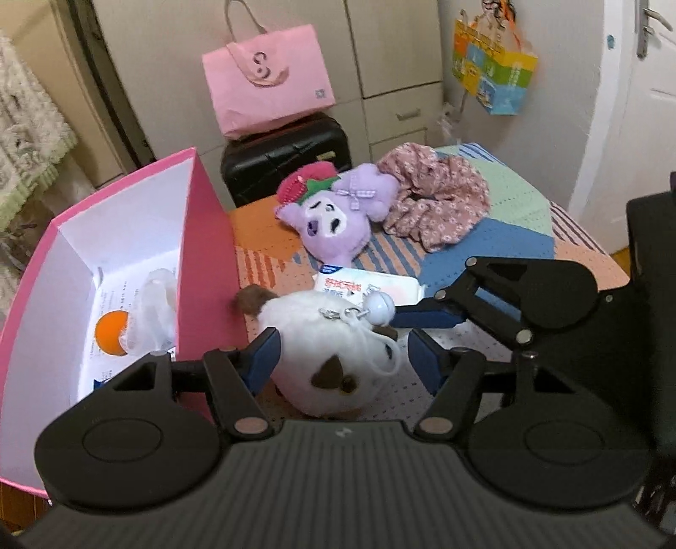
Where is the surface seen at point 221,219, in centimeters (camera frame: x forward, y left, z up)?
(29.0, 11.7, 4.0)

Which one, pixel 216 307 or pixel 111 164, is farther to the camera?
pixel 111 164

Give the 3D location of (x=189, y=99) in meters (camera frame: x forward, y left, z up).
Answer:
(0.740, 0.433, 0.459)

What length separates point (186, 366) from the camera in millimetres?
90

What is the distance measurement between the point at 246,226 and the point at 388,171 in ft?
0.55

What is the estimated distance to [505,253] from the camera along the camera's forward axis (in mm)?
255

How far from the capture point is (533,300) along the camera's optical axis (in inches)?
5.16

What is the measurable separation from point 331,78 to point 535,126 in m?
0.62

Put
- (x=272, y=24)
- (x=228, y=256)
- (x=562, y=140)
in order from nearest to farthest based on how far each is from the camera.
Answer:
(x=228, y=256) < (x=562, y=140) < (x=272, y=24)

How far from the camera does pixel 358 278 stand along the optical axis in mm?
230

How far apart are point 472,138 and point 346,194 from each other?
0.94 m

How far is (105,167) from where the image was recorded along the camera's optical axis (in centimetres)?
83.6

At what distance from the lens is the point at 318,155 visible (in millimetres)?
787

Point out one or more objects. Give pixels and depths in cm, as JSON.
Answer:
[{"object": "white plush", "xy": [334, 372], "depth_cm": 15.5}, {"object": "purple plush", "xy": [338, 224], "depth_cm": 26.3}, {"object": "orange ball", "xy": [111, 338], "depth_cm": 21.5}]

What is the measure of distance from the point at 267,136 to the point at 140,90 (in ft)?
1.36

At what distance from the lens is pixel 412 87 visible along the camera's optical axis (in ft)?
3.22

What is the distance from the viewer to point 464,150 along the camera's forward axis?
0.39 meters
